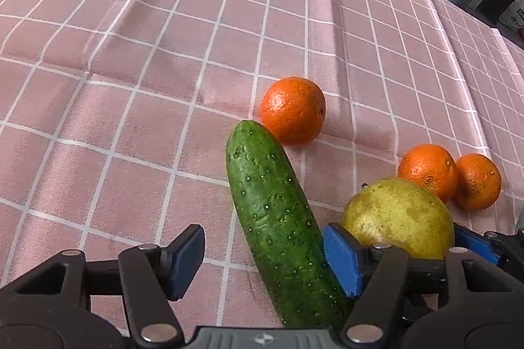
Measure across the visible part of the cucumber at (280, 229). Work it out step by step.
True span ≈ 3.2 cm
Opposite edges: (248, 243), (313, 216)
Apparent span = √((313 - 248)² + (243 - 216)²) = 70 px
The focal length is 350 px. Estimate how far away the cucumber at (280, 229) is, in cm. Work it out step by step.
Depth = focal length × true span / apparent span = 350 × 3.2 / 70 = 16.0 cm
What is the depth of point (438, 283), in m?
0.084
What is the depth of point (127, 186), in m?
0.181
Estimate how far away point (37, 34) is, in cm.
20.9
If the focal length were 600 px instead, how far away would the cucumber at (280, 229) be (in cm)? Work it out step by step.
Depth = focal length × true span / apparent span = 600 × 3.2 / 70 = 27.4 cm
